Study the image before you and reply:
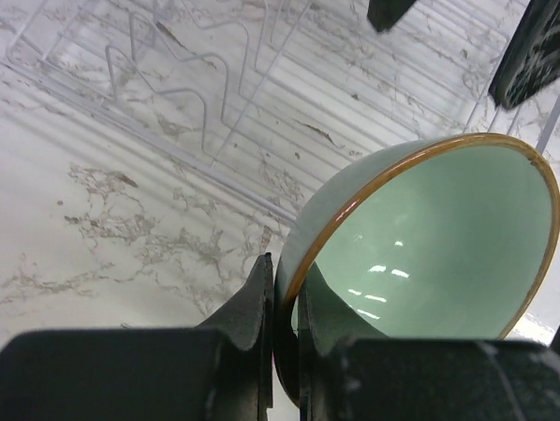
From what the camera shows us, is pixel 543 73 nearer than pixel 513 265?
Yes

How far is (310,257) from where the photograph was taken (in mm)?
99

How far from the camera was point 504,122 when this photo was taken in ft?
1.23

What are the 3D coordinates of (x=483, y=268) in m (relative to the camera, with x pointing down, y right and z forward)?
(0.026, 0.092, 0.162)

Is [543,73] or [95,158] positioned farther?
[95,158]

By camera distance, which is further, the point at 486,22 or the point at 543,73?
the point at 486,22

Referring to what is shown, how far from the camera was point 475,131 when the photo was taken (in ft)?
1.22

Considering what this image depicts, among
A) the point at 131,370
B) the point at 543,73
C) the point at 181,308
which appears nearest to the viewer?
the point at 131,370

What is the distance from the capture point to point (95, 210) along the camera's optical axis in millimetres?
333

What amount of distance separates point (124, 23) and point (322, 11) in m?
0.19

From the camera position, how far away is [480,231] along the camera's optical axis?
15.2cm

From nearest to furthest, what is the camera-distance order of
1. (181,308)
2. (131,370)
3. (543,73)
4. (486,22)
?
(131,370) → (543,73) → (181,308) → (486,22)

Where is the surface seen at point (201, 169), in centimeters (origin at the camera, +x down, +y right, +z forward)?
(-3.8, -7.2, 34.4)

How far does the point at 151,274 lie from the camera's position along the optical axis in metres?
0.33

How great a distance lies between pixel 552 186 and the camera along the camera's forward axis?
0.12 metres

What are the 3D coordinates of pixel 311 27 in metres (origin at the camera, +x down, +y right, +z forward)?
(-0.183, 0.031, 0.368)

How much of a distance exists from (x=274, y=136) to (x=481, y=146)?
0.25 metres

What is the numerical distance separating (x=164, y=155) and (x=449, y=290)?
26.8 cm

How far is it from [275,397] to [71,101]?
0.33m

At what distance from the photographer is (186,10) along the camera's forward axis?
35.9 centimetres

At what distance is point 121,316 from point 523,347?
1.127 feet

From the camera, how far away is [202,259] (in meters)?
0.34

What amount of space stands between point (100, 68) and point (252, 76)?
14.1 centimetres
